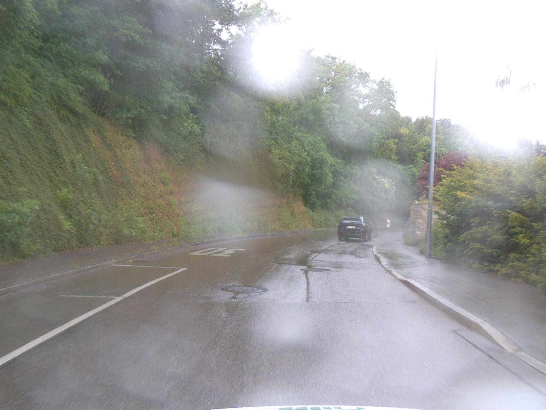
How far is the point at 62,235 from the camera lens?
14769 millimetres

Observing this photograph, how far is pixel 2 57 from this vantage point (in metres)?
15.9

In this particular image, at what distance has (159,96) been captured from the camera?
86.5 feet

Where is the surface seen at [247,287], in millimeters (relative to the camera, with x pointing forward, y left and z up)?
(10376, 479, -1482)

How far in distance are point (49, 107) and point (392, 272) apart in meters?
12.0

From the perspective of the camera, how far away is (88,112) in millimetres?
20239

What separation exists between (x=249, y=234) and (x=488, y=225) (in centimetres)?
2061

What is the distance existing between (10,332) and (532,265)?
35.0ft

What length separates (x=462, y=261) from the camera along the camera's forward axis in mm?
13654

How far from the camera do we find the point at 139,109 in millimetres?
24294

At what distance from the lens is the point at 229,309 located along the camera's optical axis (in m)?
8.15

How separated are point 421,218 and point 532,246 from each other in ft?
57.3

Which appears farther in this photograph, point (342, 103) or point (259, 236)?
point (342, 103)

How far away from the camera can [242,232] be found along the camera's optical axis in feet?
97.8

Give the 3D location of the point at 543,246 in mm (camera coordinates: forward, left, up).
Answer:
(9804, -4895, -717)

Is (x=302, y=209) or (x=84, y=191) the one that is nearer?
(x=84, y=191)

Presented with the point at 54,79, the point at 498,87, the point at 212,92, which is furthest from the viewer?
the point at 498,87

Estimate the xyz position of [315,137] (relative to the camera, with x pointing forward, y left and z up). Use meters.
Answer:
(54.40, -4.22, 6.38)

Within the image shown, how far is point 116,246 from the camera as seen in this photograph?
18027 millimetres

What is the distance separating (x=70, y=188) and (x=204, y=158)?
56.8 feet

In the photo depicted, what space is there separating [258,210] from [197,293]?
30.5 metres

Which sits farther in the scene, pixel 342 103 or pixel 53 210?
pixel 342 103

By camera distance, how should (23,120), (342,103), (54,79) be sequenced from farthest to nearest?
1. (342,103)
2. (54,79)
3. (23,120)
